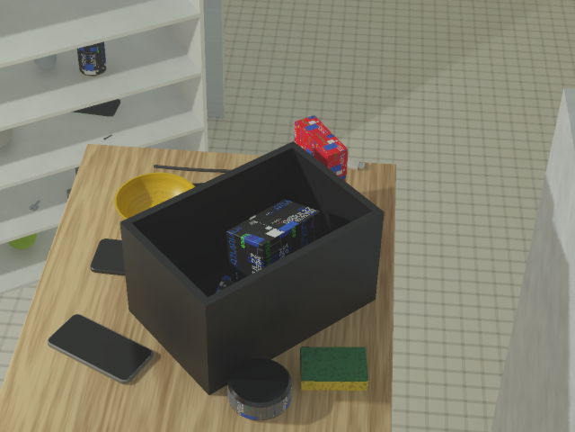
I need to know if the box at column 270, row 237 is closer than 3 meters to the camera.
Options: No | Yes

Yes

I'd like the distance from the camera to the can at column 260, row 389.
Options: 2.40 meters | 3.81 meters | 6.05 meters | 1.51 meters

1.51 meters

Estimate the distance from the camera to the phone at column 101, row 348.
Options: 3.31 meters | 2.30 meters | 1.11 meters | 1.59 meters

1.59 meters

